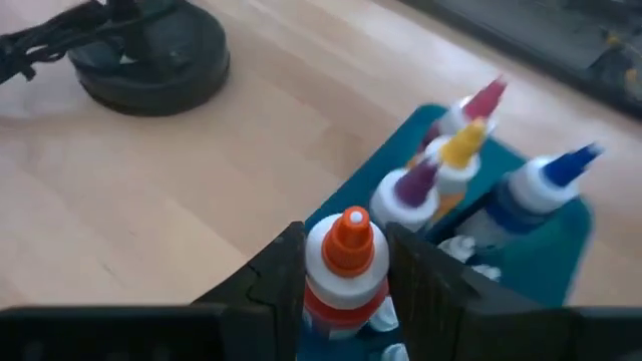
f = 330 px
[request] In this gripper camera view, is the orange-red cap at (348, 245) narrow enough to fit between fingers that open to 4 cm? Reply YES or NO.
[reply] YES
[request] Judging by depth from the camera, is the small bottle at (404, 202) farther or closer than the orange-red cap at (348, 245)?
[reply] farther
